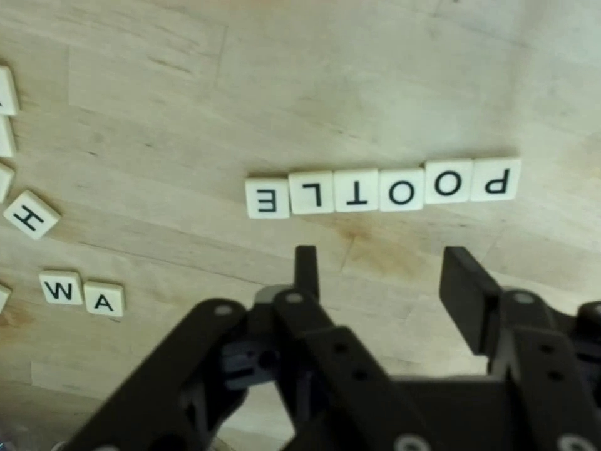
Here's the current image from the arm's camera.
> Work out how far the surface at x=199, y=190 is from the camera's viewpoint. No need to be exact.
8 inches.
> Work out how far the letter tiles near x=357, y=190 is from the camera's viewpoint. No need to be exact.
8 inches.
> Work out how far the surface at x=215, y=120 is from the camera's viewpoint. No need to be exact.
7 inches.
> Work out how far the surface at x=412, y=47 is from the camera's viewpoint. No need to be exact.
6 inches.
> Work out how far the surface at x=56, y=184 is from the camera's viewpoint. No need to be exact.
8 inches.
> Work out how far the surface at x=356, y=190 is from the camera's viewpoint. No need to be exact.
8 inches.
